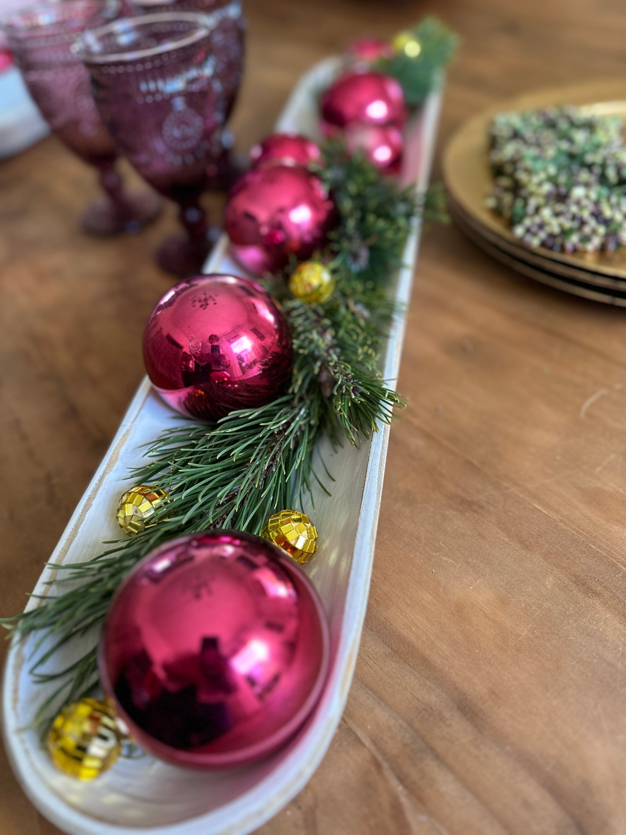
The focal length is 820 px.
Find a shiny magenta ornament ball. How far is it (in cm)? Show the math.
Pixel: (214, 651)
Edges: (175, 764), (254, 537)
Apparent size = √((254 - 175)² + (764 - 537)²) = 240 px
Actual size ≈ 8.6 cm
Depth = focal length · actual size / apparent size = 820 · 8.6 / 240 = 29.4 cm
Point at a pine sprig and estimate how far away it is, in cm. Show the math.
Pixel: (423, 62)
Edges: (404, 98), (445, 25)
Apparent size = √((445 - 404)² + (98 - 25)²) = 84 px
Actual size ≈ 6.6 cm
Depth = focal length · actual size / apparent size = 820 · 6.6 / 84 = 64.4 cm
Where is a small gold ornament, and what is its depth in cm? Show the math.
Pixel: (84, 739)
Edges: (76, 777), (92, 699)
Apparent size = √((92 - 76)² + (777 - 699)²) = 80 px
Actual size ≈ 2.9 cm
Depth = focal length · actual size / apparent size = 820 · 2.9 / 80 = 29.7 cm
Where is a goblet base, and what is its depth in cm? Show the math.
Pixel: (121, 213)
Edges: (81, 223), (162, 204)
Apparent size = √((162 - 81)² + (223 - 204)²) = 83 px
Actual size ≈ 6.1 cm
Depth = focal length · actual size / apparent size = 820 · 6.1 / 83 = 60.3 cm
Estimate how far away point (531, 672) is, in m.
0.331
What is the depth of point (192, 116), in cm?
47.4
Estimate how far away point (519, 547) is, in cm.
36.8
